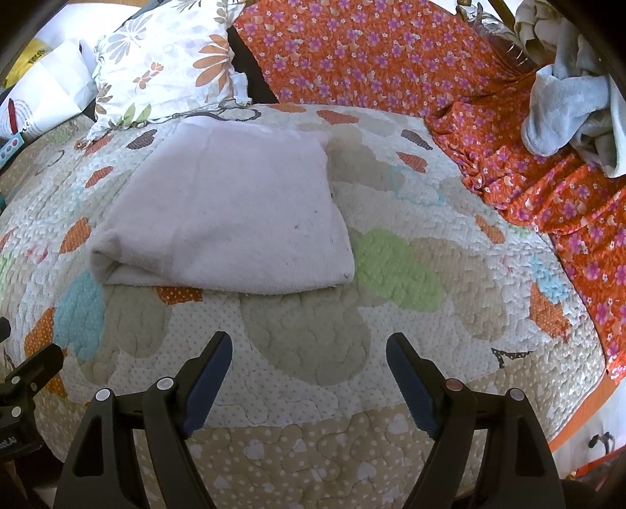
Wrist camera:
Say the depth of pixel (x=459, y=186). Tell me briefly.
The camera depth at pixel (x=459, y=186) is 32.3 cm.
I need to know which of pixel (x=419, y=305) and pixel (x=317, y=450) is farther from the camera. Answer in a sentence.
Out of pixel (x=419, y=305) and pixel (x=317, y=450), the one further from the camera is pixel (x=419, y=305).
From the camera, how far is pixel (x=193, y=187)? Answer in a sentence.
In this image, the depth of pixel (x=193, y=187) is roughly 17.1 cm.
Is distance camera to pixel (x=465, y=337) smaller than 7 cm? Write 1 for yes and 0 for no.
0
